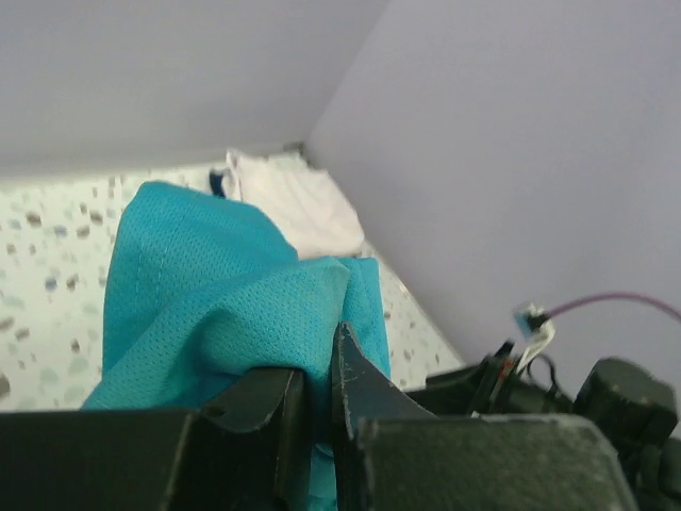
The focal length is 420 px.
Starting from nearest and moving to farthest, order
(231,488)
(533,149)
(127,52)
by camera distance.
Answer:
1. (231,488)
2. (127,52)
3. (533,149)

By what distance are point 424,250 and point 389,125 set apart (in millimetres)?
259

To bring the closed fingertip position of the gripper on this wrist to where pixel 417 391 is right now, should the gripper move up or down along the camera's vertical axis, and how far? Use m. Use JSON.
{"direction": "down", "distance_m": 0.119}

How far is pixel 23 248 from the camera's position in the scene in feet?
1.634

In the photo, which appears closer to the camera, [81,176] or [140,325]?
[140,325]

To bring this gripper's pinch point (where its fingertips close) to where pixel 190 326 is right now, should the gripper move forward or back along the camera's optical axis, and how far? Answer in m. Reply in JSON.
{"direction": "back", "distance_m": 0.049}

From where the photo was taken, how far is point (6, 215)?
1.674 feet

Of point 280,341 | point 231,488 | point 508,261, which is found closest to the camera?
point 231,488

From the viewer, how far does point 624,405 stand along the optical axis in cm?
35.0

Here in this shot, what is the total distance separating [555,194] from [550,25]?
0.248 metres

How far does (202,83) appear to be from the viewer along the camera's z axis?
2.088 feet

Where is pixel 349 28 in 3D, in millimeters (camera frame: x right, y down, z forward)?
(4, -414, 739)

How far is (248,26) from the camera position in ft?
1.973

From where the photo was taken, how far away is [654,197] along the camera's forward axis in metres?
0.576

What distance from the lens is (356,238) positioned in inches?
29.39

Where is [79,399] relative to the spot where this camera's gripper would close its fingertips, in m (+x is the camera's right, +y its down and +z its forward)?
(-0.279, 0.126, 0.290)

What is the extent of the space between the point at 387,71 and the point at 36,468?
851mm

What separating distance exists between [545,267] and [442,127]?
30.6 centimetres

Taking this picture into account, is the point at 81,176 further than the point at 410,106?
No

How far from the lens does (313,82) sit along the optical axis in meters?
0.805

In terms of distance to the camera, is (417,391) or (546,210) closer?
(417,391)

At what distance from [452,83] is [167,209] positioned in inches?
27.71

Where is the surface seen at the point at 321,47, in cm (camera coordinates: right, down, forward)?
(-4.6, -37.8, 73.8)

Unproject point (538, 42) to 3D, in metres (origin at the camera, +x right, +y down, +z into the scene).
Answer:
(0.288, -0.325, 0.616)

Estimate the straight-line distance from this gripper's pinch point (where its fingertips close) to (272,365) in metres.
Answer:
0.052

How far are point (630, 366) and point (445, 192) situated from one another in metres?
0.465

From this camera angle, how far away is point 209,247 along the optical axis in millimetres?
117
